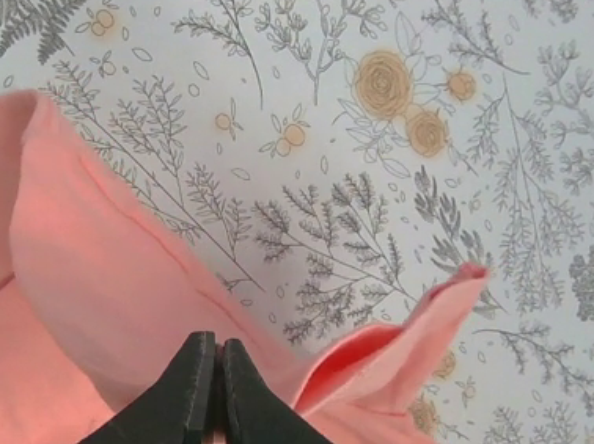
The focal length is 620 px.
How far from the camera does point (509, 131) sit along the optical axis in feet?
1.36

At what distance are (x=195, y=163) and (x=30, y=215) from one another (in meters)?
0.10

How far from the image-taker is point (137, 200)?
0.29 m

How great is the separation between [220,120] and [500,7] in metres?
0.20

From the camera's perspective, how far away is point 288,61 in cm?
35.0

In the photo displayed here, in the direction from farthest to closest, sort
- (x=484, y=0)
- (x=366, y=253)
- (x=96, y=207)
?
1. (x=484, y=0)
2. (x=366, y=253)
3. (x=96, y=207)

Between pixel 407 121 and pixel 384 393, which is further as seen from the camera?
pixel 407 121

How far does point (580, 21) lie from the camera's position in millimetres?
442

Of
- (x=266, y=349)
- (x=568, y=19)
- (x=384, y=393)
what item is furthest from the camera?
(x=568, y=19)

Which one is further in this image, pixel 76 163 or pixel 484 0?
pixel 484 0

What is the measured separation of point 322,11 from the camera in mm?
359

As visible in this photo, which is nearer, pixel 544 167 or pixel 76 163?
pixel 76 163

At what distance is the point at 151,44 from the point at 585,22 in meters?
0.29

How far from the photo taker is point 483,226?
0.41 m

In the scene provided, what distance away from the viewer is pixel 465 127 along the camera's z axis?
401 millimetres

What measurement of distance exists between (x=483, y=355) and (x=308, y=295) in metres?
0.13

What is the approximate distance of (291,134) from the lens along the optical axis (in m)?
0.35

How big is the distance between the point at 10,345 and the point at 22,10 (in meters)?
0.16

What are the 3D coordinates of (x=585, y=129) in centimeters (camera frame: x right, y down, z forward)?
(19.1, -6.1, 44.4)

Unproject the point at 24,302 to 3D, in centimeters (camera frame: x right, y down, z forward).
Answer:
(-13.2, 3.8, 28.3)

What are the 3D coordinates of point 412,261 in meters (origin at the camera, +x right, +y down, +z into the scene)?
(0.069, 0.024, 0.383)

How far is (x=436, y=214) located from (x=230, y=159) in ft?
0.45

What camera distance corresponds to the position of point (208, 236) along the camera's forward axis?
32.7 centimetres
